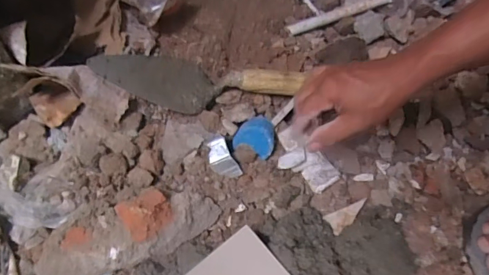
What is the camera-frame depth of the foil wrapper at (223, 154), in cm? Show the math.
Edges: (214, 136), (236, 177)
True span across the view ≈ 6.0 cm
Span in pixels = sqrt((236 - 214)^2 + (177 - 136)^2) = 47 px
Focal length ≈ 410 px
Depth = focal length * true span / span in pixels = 410 * 6.0 / 47 = 52.3 cm
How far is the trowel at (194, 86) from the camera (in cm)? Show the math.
Edges: (86, 62), (300, 87)
True span across the view ≈ 28.9 cm
Span in pixels = sqrt((300 - 86)^2 + (87 - 62)^2) = 215 px
Depth = focal length * true span / span in pixels = 410 * 28.9 / 215 = 55.1 cm
